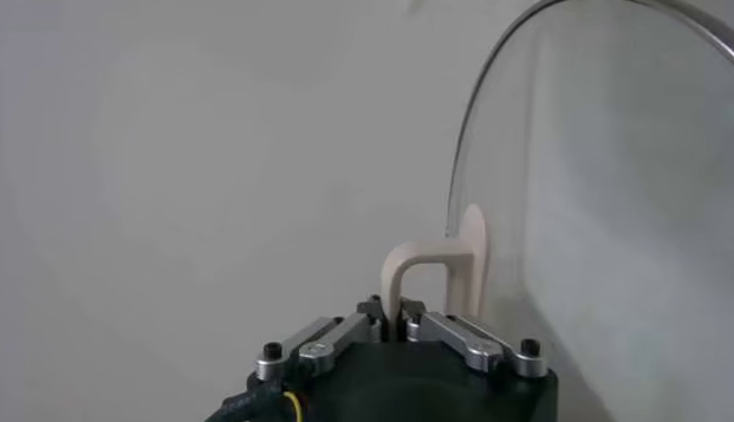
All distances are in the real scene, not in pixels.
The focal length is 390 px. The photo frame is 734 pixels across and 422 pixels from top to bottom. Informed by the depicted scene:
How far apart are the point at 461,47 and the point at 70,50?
0.54 meters

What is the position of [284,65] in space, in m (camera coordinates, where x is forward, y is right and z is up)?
(0.536, -0.114, 0.200)

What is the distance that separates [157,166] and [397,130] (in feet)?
1.19

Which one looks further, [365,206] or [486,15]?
[365,206]

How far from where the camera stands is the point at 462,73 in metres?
0.54

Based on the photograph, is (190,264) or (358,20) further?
(190,264)

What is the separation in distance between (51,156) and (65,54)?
0.497 ft

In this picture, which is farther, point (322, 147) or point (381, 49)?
point (322, 147)

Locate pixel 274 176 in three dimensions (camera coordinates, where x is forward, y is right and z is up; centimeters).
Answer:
(58.7, -13.9, 5.1)

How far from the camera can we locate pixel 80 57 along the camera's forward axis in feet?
1.75

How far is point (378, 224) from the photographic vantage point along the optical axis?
611mm

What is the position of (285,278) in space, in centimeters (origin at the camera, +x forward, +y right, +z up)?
(64.3, -13.5, -11.2)

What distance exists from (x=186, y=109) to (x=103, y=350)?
473mm

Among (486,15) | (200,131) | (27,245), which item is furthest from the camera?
(27,245)

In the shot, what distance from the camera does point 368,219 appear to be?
0.61 metres

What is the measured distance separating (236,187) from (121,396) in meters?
0.49

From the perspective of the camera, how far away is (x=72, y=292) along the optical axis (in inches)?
25.72

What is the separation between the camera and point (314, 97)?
55.0 centimetres

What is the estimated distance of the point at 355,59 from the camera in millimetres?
533

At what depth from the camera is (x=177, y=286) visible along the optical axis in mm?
651

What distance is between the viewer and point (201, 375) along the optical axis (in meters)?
0.71

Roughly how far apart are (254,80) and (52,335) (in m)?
0.58

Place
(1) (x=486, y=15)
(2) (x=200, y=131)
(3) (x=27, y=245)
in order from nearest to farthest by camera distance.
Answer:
(1) (x=486, y=15), (2) (x=200, y=131), (3) (x=27, y=245)
